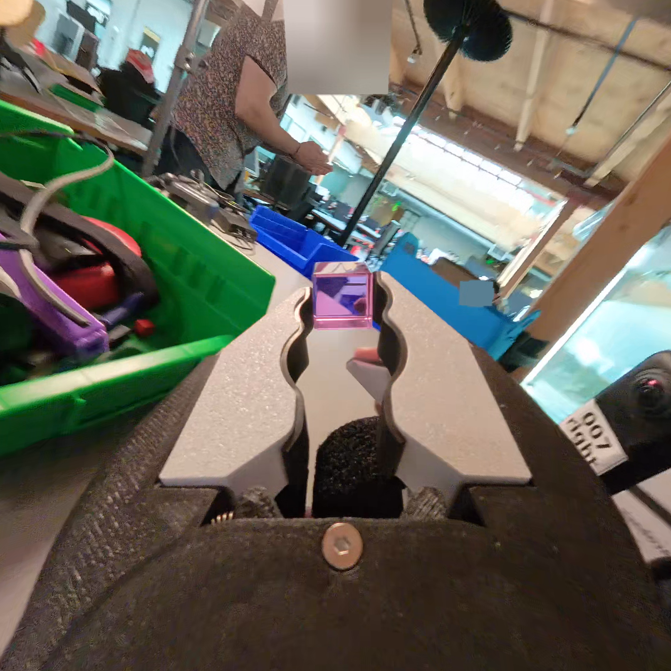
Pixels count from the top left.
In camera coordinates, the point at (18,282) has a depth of 19.4 cm.
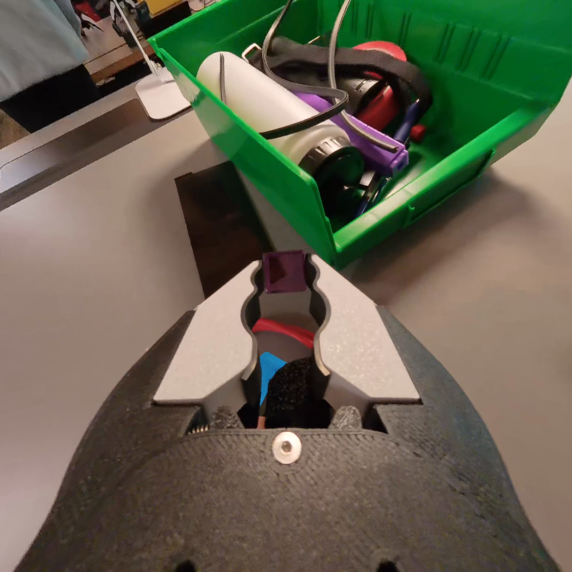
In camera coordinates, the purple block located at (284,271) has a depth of 14.0 cm.
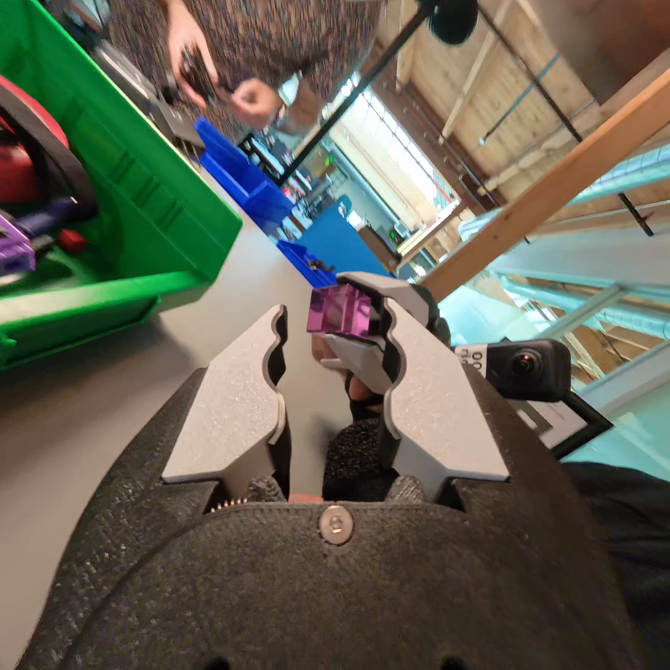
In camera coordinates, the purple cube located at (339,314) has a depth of 14.1 cm.
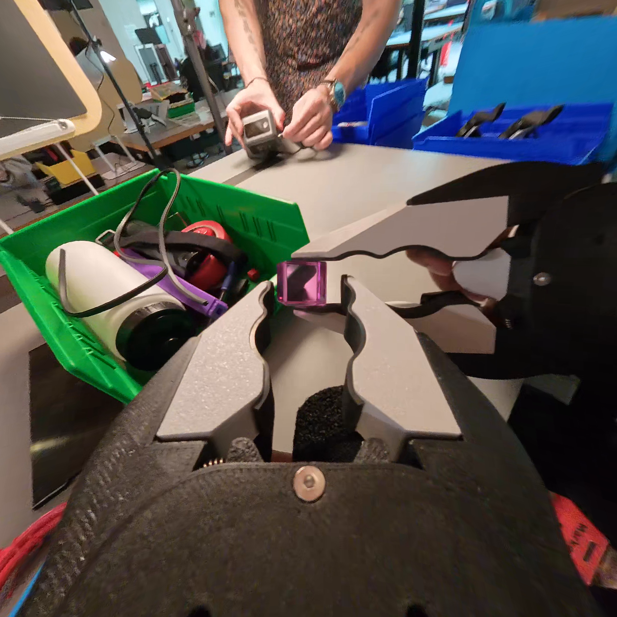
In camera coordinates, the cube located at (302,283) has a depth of 13.8 cm.
